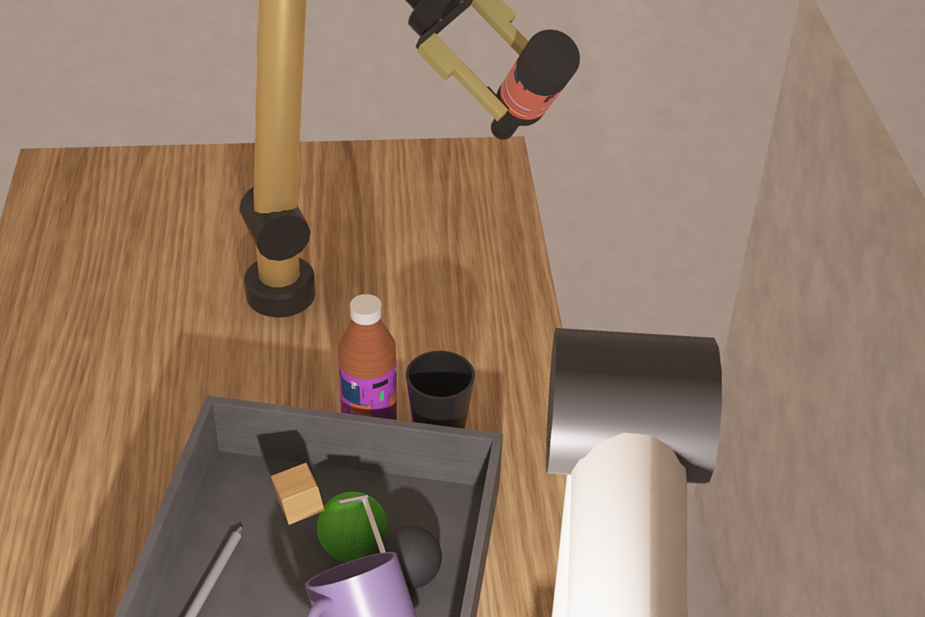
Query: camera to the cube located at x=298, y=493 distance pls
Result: 1.24 m
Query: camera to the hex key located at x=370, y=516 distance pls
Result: 1.25 m
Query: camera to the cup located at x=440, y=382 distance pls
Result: 1.39 m
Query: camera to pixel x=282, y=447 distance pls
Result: 1.37 m
